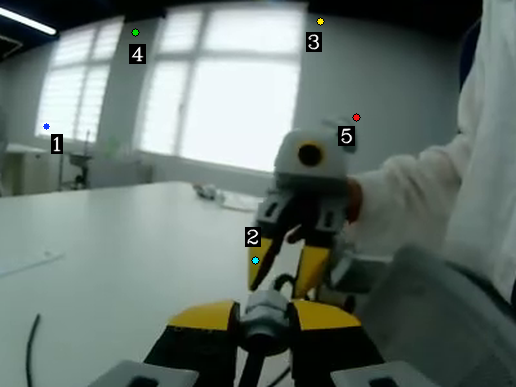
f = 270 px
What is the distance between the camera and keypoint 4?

In this image, the depth of keypoint 4 is roughly 259 cm.

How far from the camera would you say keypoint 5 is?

The estimated depth of keypoint 5 from the camera is 218 cm.

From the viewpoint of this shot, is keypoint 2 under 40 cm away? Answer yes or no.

Yes.

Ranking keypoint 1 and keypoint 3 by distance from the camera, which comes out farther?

When keypoint 1 and keypoint 3 are compared by camera distance, the farther is keypoint 1.

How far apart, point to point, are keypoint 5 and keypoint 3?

The actual distance between keypoint 5 and keypoint 3 is close to 99 cm.

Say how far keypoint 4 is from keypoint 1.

Keypoint 1 lies at a distance from keypoint 4 of about 193 cm.

